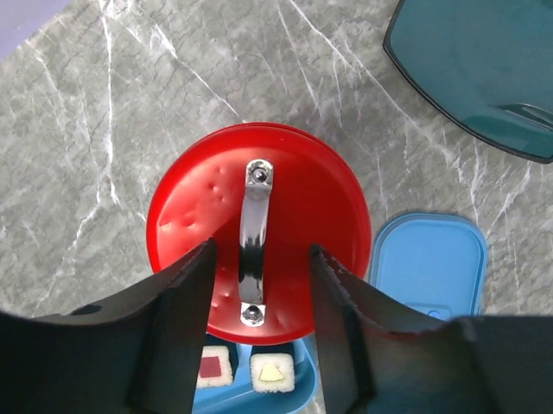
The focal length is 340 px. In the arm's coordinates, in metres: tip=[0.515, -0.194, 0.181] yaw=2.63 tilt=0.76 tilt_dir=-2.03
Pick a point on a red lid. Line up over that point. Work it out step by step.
Red lid: pixel (317, 206)
Going straight down, the gripper lands at: (261, 249)
Offset right in the picture ≈ 0.025 m
Offset up in the picture ≈ 0.020 m
Picture right, in the arm's axes = (cos(yaw), sin(yaw)) = (cos(2.63), sin(2.63)) = (-0.872, 0.490)
Picture up, in the arm's axes = (-sin(yaw), cos(yaw)) = (-0.490, -0.872)
Move = offset right × picture right + offset up × picture up = 0.025 × (-0.872, 0.490) + 0.020 × (-0.490, -0.872) = (-0.032, -0.005) m
Target = tip + move = (0.515, -0.194) + (-0.032, -0.005) = (0.483, -0.199) m
Distance to move = √((-0.032)² + (-0.005)²) = 0.032 m
Lined up before the move (within 0.02 m)? 0.032 ≥ 0.02, so no
